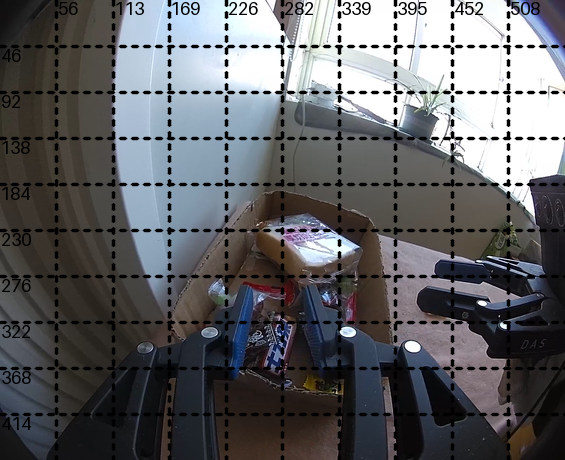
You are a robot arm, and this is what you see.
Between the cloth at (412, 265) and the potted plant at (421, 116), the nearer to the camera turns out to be the cloth.
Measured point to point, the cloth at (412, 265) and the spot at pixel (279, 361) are 11.8 in apart.
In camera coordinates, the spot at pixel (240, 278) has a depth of 10.2 in.
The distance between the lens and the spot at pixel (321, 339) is 3.0 in.
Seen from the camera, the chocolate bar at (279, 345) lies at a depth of 6.8 in.
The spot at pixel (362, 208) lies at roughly 30.1 in from the camera.
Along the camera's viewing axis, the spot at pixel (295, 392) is 4.4 in out.
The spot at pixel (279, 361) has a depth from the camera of 6.3 in.
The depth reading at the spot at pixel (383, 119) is 34.7 in.
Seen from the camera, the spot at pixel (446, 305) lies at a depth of 4.1 in.
